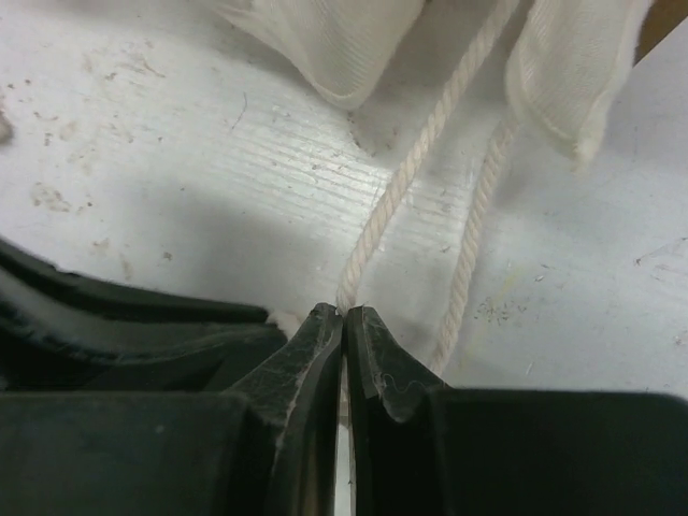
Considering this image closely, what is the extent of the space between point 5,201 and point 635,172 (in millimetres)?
275

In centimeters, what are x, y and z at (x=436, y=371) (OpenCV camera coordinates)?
(3.7, 4.5, 18.6)

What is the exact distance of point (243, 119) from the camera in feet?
0.657

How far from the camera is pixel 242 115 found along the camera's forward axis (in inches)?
7.90

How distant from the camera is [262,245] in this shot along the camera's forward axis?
199 mm

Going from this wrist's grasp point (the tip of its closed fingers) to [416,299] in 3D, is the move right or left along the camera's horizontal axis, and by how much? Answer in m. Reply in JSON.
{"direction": "right", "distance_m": 0.029}

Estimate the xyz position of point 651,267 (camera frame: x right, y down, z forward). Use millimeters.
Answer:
(115, 3, 171)

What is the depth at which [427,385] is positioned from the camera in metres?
0.082

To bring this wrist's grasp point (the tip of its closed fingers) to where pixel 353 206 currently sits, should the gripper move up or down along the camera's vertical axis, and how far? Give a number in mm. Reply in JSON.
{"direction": "up", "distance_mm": 39}

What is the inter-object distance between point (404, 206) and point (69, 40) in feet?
0.570

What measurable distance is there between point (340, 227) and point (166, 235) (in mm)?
78

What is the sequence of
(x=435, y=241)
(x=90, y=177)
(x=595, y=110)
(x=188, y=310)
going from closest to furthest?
(x=595, y=110), (x=188, y=310), (x=435, y=241), (x=90, y=177)

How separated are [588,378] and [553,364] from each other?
0.014 m

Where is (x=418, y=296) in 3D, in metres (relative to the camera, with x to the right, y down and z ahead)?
(0.030, 0.015, 0.187)

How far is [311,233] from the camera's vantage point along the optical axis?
0.640 feet

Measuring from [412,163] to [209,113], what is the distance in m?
0.091

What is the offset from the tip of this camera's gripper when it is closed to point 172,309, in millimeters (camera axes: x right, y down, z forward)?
(-57, -1, 8)

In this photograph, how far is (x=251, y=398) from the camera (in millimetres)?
75

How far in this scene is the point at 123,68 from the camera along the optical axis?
211 mm

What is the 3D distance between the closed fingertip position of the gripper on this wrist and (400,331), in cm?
4.7

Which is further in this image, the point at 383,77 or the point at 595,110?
the point at 383,77

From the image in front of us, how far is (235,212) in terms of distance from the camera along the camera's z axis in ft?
0.660

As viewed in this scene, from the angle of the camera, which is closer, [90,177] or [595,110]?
[595,110]

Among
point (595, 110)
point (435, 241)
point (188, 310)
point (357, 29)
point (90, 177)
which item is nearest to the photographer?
point (595, 110)

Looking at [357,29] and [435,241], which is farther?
[435,241]

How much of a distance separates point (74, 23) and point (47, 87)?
0.106 feet

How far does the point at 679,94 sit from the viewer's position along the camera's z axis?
169 mm
